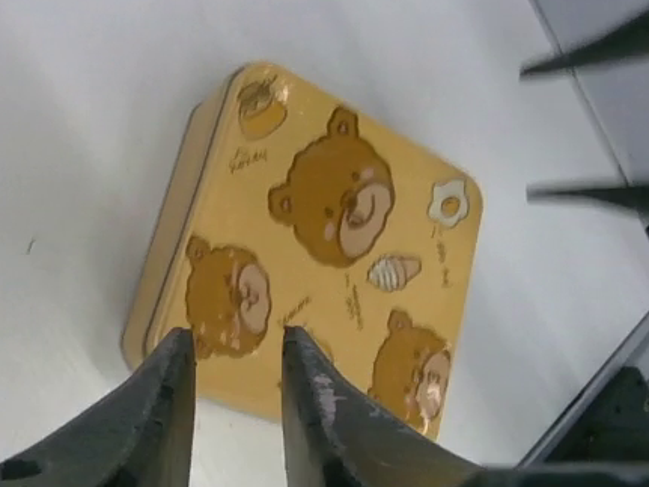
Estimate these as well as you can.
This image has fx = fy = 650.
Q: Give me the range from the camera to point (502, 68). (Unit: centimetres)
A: 58.4 cm
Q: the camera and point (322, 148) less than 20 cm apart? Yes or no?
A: no
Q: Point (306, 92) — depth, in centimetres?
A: 37.0 cm
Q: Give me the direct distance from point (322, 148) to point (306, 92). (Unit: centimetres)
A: 3.3 cm
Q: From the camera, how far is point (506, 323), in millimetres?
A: 525 mm
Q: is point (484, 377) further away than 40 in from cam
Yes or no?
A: no
